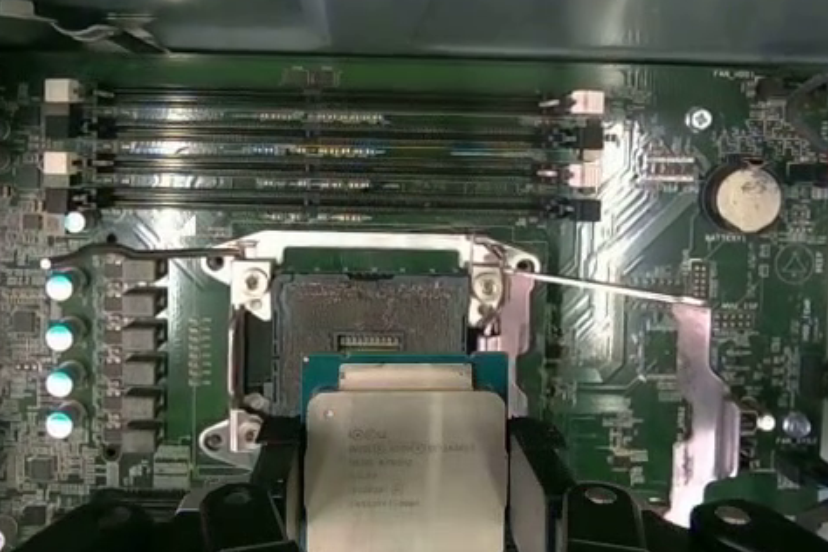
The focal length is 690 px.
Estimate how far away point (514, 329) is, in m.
0.20
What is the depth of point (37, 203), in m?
0.21
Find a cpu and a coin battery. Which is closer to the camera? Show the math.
Cpu: pixel (406, 470), depth: about 14.3 cm
Coin battery: pixel (743, 198), depth: about 20.9 cm
Depths: 14.3 < 20.9
Closer to the camera: cpu
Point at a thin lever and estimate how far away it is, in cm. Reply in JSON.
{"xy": [612, 287], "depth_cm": 21.3}
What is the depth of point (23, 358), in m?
0.21
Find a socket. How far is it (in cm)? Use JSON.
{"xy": [365, 313], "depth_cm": 21.1}
